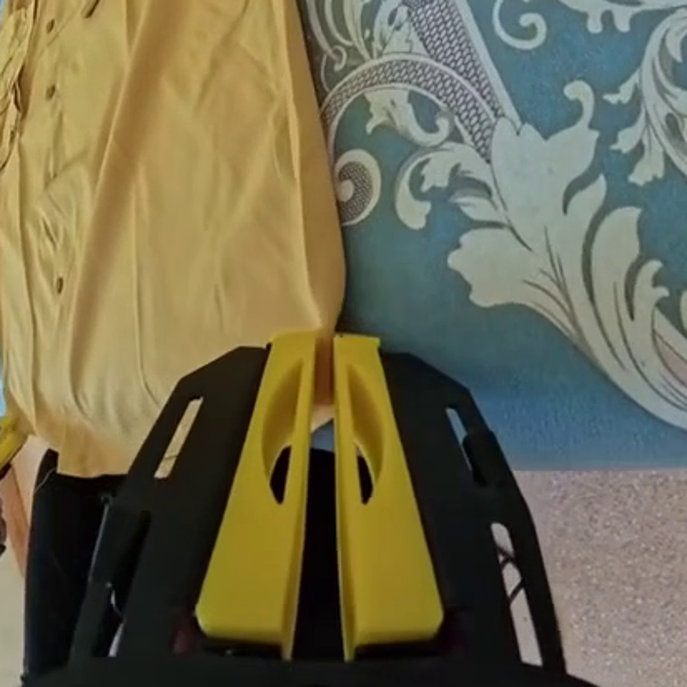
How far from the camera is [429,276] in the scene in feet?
0.646

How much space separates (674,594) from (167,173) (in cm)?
94.4

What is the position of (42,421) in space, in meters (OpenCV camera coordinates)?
(-0.370, 0.096, 0.497)

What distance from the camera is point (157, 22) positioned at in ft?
0.928

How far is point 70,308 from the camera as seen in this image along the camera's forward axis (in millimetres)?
419

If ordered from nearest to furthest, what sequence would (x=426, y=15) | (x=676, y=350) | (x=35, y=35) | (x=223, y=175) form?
(x=676, y=350) → (x=426, y=15) → (x=223, y=175) → (x=35, y=35)

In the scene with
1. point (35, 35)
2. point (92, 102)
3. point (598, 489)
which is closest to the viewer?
point (92, 102)

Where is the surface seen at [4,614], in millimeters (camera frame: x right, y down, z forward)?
(-2665, 2149, 2706)

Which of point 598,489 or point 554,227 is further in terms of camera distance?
point 598,489

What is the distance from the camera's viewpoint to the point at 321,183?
21.7 cm

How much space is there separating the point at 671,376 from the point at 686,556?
2.417ft

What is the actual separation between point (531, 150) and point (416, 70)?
0.068m

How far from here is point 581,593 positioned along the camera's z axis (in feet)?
2.379

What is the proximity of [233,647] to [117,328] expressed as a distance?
1.173ft

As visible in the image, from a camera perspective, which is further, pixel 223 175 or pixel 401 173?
pixel 223 175

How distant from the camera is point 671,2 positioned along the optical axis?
12.1cm

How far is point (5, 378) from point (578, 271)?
786 millimetres

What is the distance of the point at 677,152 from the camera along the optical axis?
0.131 meters

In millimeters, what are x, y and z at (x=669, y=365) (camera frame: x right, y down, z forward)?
(115, 7, 142)

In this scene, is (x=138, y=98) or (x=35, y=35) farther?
(x=35, y=35)

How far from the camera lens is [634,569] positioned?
0.667 metres

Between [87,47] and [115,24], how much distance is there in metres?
0.070

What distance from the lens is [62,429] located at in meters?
0.462
